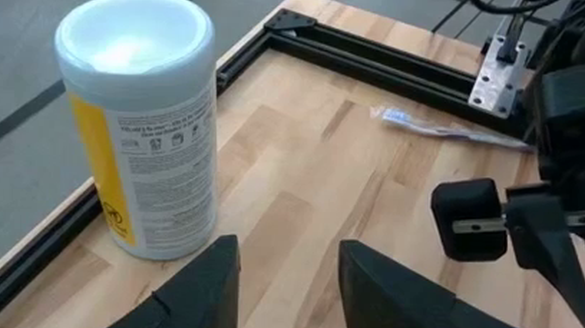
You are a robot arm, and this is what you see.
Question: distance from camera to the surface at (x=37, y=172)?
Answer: About 1529 mm.

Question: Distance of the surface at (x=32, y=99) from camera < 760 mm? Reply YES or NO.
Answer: NO.

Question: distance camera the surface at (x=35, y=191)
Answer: About 1473 mm.

